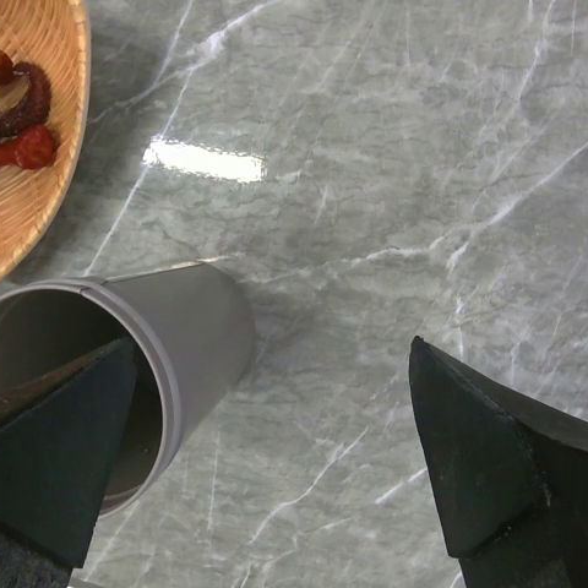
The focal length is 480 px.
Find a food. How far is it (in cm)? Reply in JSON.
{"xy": [30, 113], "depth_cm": 32.6}
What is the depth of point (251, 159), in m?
0.331
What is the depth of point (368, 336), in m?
0.334
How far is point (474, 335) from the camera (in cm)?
32.3
